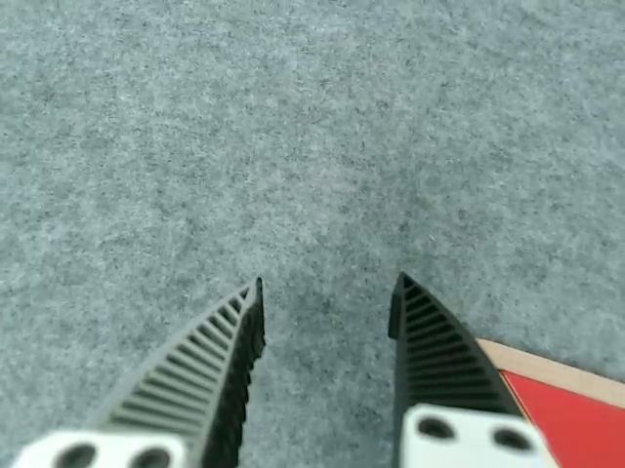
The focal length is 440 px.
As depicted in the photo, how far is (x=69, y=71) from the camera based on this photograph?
186 mm

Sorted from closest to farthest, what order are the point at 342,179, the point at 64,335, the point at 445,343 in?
1. the point at 445,343
2. the point at 64,335
3. the point at 342,179

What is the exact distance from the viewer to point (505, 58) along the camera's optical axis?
0.704 ft

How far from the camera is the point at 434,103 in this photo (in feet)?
0.67

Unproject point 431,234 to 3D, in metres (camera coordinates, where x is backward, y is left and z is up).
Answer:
(-0.182, -0.053, -0.002)

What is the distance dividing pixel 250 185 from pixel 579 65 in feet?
0.56

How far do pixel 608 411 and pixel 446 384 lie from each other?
0.11 metres

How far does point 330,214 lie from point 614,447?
0.430ft

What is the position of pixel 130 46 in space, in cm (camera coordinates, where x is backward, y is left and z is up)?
(-19.2, 7.4, 7.9)

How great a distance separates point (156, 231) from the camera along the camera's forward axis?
170 mm

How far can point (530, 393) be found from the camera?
159 millimetres

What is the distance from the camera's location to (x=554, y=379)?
0.16 m

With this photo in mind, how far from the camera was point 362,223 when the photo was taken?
0.18m

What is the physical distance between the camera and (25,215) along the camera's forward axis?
0.17 m

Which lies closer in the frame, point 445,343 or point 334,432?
point 445,343

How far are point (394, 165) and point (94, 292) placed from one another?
0.13 meters

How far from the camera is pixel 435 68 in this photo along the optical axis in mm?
209

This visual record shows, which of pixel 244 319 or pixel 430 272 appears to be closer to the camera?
pixel 244 319

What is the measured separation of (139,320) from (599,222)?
191mm

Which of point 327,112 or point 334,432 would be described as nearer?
point 334,432

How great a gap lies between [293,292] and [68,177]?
98 mm

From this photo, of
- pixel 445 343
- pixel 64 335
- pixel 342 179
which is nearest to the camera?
pixel 445 343

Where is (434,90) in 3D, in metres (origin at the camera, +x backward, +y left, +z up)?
(-0.205, -0.061, 0.065)
